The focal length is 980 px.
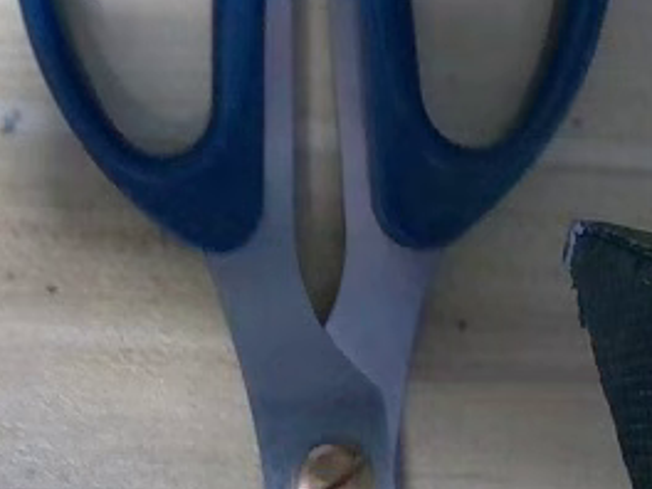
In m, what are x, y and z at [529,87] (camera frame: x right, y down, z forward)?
(0.029, -0.023, 0.147)

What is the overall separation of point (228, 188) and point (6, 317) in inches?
1.49

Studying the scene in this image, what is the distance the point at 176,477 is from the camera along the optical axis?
0.457ft

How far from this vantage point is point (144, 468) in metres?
0.139

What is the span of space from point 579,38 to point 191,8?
2.15 inches

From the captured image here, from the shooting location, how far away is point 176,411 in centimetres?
14.0

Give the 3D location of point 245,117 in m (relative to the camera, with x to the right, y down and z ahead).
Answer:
(-0.011, -0.017, 0.132)

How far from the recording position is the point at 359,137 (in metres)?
0.136

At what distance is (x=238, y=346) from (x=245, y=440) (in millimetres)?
16

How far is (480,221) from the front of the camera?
145 mm

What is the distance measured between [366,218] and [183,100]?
0.104 ft

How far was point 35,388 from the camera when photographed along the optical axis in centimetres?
13.7

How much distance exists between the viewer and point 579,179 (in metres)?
0.148

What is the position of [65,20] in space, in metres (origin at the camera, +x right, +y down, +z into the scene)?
(-0.037, -0.032, 0.135)

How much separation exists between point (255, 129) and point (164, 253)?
23 mm

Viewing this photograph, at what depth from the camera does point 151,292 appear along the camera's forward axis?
0.457ft

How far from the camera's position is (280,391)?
0.133 metres

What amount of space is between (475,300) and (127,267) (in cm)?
5.0
